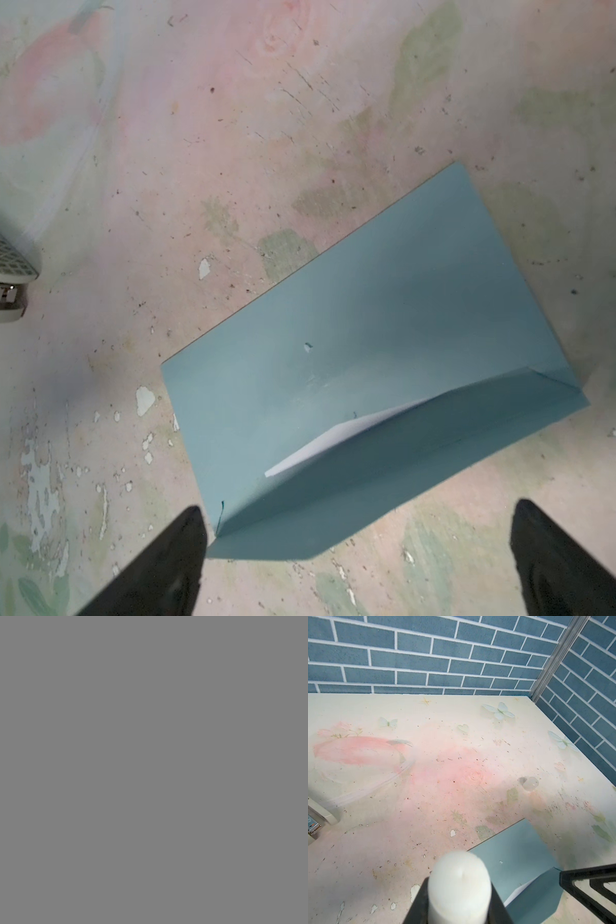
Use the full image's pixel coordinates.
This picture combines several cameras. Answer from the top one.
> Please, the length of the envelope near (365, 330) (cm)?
around 22 cm
